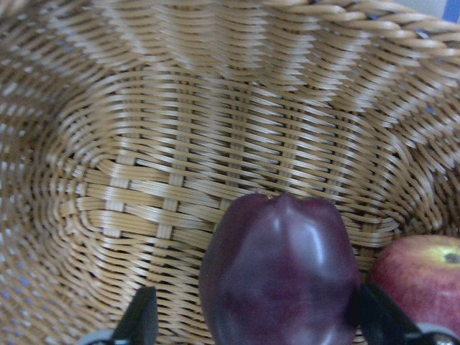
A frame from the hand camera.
Input: Which side should I shove the wicker basket @ (149, 113) from, right or left, so it slides out of the frame across the closer side edge?
[1] left
[2] right
Output: 2
Input: Which way, right or left, should a helper shove the red apple @ (415, 269), as seen by the camera, so the gap between it and the gripper grows?
[1] left
[2] right
Output: 2
